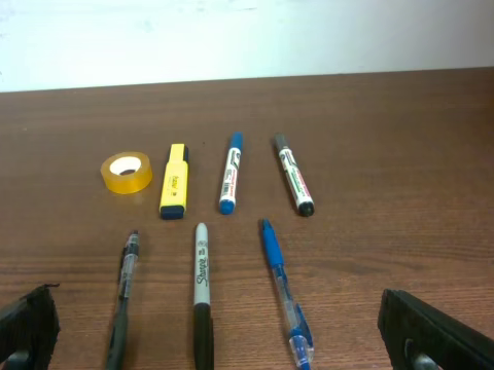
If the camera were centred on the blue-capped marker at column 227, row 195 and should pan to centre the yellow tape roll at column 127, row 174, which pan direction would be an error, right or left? right
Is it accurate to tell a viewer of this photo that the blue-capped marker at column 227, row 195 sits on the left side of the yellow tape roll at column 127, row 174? no
